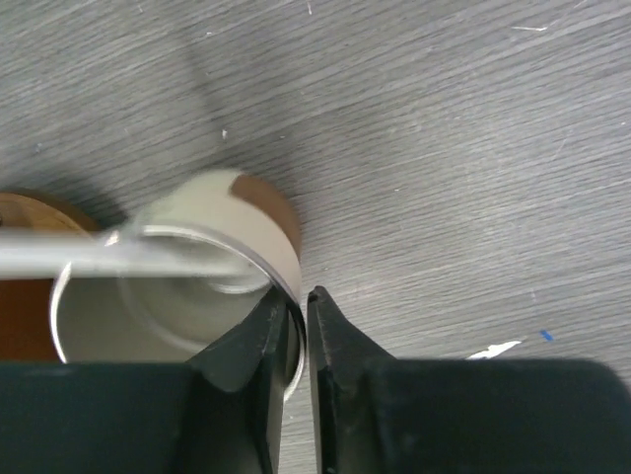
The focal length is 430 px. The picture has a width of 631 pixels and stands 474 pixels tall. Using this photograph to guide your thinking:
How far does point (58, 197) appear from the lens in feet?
0.622

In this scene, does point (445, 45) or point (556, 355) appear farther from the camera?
point (556, 355)

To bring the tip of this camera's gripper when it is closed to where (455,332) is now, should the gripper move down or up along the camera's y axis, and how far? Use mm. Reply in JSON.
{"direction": "down", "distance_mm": 27}

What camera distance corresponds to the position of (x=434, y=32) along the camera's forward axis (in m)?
0.171

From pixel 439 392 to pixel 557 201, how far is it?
183mm

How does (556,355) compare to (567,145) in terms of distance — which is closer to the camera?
(567,145)

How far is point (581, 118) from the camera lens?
175 millimetres

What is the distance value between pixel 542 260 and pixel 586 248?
0.019 m

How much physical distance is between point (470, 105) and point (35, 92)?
0.640 feet

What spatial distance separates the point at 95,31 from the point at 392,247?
163 mm

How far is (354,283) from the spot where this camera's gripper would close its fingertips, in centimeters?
6.5

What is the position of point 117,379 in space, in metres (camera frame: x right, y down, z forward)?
(-0.016, 0.011, 0.033)

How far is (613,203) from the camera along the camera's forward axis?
0.185 m

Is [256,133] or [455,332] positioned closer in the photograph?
[256,133]

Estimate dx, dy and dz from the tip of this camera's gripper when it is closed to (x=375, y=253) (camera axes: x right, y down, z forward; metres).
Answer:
(0.035, -0.012, 0.053)

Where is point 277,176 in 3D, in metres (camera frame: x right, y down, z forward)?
(-0.017, -0.028, 0.195)

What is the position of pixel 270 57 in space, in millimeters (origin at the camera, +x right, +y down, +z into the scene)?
(-19, -75, 179)

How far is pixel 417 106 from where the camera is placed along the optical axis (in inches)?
7.09

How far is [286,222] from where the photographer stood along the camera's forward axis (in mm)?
181

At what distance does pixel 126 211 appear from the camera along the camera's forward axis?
0.683 feet

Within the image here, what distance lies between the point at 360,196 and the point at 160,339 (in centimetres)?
10.3

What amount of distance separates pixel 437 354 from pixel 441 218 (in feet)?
0.233

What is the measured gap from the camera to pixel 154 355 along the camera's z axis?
151 millimetres

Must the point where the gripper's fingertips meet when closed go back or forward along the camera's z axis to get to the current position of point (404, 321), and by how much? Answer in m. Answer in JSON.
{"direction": "forward", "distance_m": 0.063}

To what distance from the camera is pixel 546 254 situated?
0.194 m
